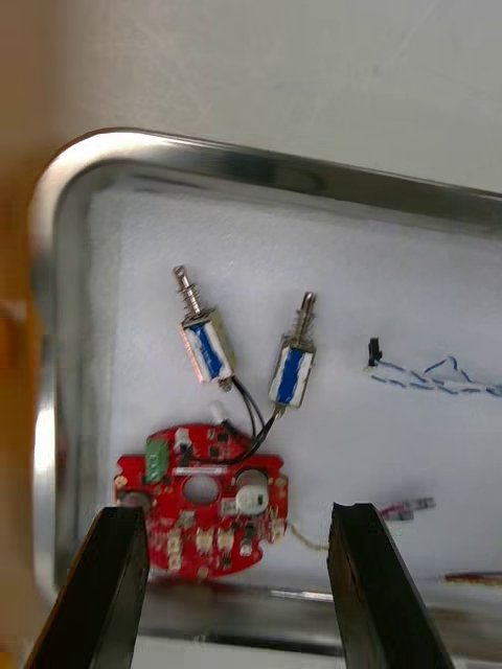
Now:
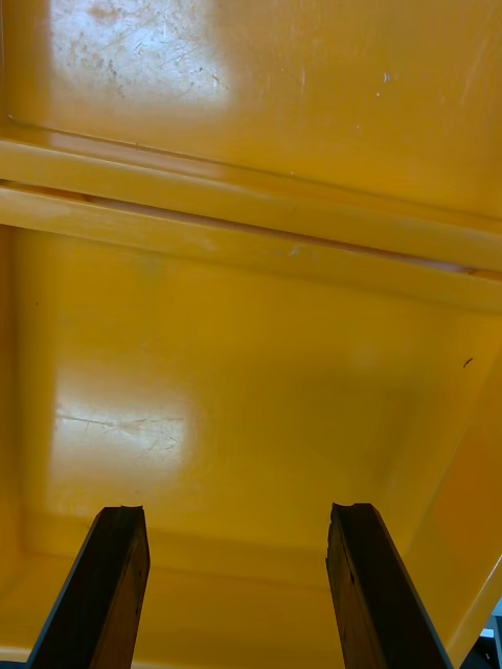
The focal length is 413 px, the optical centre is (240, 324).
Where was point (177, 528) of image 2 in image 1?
out of view
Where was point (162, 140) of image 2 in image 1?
out of view
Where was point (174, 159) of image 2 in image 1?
out of view
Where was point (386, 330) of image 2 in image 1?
out of view
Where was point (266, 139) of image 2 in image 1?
out of view
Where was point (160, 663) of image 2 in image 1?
out of view
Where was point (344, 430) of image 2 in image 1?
out of view
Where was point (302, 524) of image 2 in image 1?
out of view
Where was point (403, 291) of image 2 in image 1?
out of view
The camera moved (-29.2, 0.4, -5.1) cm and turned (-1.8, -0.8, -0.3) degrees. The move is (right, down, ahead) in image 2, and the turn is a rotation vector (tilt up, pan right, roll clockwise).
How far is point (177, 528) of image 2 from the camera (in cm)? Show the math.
Same point in image 1: out of view, so can't triangulate
Estimated depth ≈ 31.1 cm
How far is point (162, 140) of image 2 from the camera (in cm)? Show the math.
Same point in image 1: out of view, so can't triangulate
Estimated depth ≈ 21.2 cm
